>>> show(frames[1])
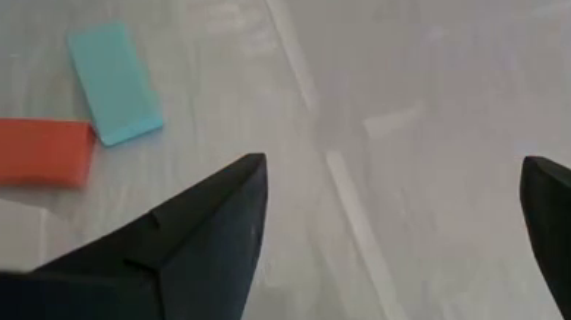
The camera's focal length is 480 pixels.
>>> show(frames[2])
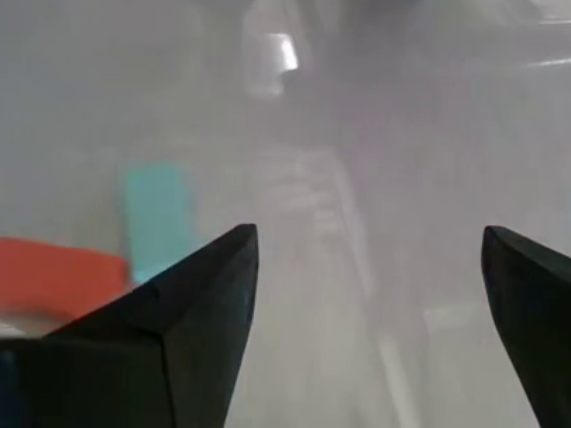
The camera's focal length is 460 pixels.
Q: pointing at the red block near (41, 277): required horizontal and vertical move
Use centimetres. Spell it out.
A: left fourteen centimetres; down six centimetres
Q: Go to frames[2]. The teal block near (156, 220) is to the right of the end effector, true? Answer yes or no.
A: no
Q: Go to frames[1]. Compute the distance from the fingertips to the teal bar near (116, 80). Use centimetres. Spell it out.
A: nineteen centimetres
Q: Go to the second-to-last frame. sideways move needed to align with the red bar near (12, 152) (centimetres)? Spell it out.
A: left seventeen centimetres
